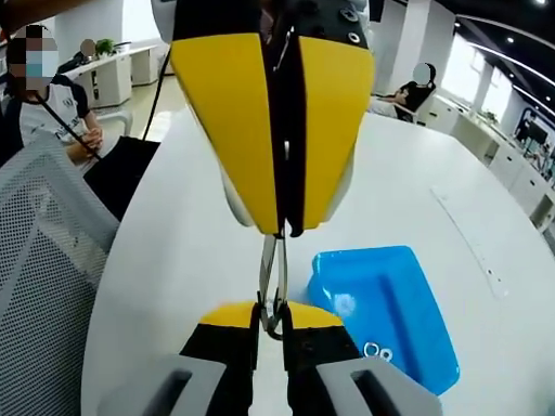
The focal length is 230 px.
**Depth reading at point (409, 113) in m?**
Somewhere near 1.85 meters.

**Depth reading at point (119, 91) in m?**
Somewhere near 2.39 meters.

**Depth reading at point (142, 109) in m?**
Somewhere near 2.36 meters.

